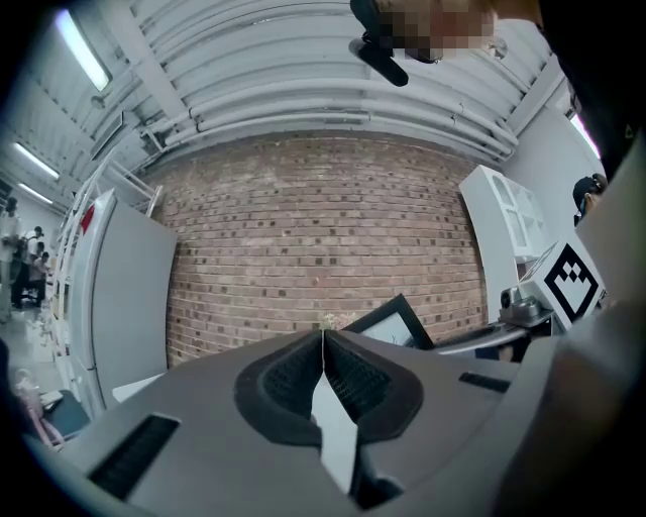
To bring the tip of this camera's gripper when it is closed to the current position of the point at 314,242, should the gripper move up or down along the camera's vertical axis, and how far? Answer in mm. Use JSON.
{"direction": "up", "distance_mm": 136}

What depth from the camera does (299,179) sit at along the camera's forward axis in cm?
103.0

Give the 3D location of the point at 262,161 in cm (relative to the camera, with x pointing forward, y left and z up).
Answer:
(108.4, 50.0, 78.5)

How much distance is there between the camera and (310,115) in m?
1.038

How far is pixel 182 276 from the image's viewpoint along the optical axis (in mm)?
822

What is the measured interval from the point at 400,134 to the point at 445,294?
63.00 inches

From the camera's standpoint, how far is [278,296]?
2.657 ft

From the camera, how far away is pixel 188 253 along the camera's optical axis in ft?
2.836

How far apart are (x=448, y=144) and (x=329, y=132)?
1505 millimetres

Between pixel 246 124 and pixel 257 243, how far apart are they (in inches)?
43.96

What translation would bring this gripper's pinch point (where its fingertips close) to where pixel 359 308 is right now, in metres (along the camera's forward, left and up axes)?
(0.694, -0.189, -0.232)

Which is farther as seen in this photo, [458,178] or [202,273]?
[458,178]

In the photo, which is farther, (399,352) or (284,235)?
(284,235)

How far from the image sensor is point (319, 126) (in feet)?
4.021

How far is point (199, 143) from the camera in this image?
3.890 feet

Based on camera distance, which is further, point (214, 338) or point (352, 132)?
point (352, 132)

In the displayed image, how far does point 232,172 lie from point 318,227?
89.2cm

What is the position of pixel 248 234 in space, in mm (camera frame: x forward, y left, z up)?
(905, 476, 139)

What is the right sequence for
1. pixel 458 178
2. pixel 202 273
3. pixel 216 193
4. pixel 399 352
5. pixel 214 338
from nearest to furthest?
pixel 399 352 < pixel 214 338 < pixel 202 273 < pixel 216 193 < pixel 458 178

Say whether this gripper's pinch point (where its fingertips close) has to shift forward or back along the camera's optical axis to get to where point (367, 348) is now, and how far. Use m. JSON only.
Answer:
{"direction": "back", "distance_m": 0.039}

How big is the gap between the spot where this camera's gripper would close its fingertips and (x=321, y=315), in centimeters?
72.8

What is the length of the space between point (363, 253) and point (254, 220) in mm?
723

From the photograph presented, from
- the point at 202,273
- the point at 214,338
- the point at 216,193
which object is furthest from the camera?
the point at 216,193

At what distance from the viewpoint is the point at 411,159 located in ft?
3.774

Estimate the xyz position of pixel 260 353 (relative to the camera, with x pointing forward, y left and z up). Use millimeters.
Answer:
(63, 30, -47)

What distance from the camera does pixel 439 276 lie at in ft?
2.833
